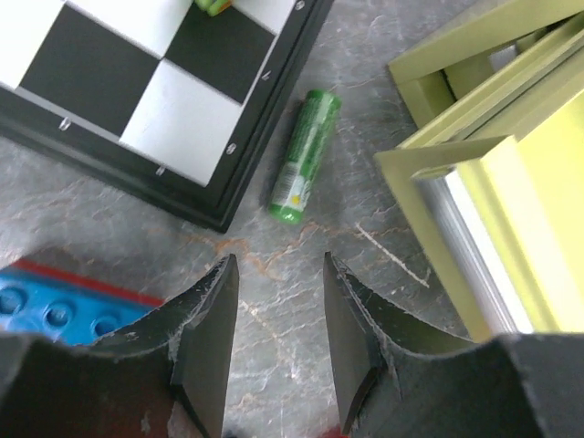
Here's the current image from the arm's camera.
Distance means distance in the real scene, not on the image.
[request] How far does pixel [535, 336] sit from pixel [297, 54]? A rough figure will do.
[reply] 16 cm
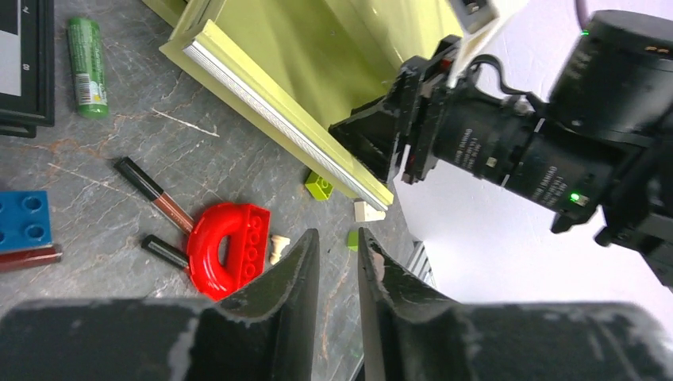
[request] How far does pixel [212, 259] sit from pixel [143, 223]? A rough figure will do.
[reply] 6 cm
